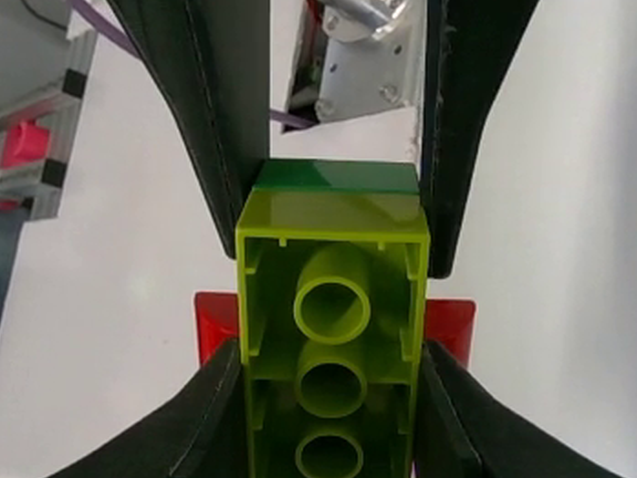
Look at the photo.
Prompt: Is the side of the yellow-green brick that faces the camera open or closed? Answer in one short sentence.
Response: The side facing the camera is open.

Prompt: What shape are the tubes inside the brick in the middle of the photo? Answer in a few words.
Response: Round, hollow cylinders

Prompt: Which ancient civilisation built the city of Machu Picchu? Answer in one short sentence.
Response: Machu Picchu was built by the Inca.

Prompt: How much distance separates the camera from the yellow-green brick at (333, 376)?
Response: 13.4 centimeters.

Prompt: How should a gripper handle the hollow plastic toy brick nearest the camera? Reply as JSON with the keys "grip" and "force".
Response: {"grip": "pinch it by two opposite outer side walls", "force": "gentle but firm enough that it does not slip"}

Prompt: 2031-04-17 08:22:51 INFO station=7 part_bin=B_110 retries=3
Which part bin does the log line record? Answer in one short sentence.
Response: The log line records part bin B_110.

